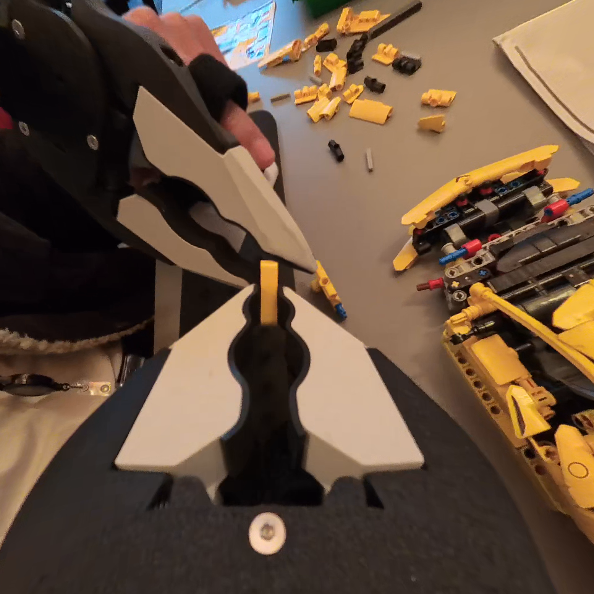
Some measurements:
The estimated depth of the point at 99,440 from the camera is 6.3 centimeters.
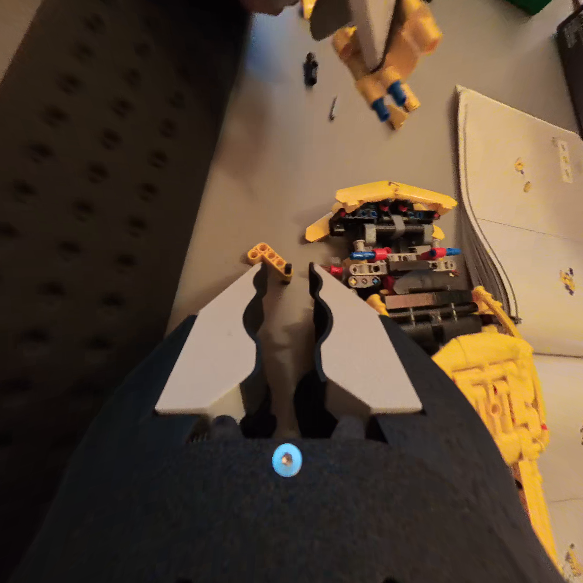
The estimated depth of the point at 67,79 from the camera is 12.9 centimeters.
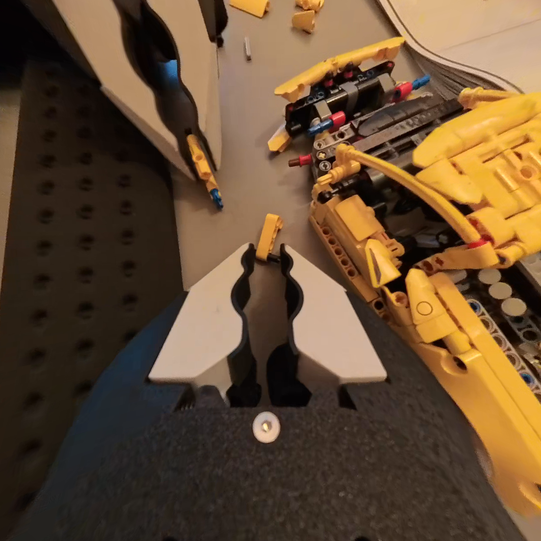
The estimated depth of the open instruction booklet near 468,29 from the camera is 19.0 centimeters.
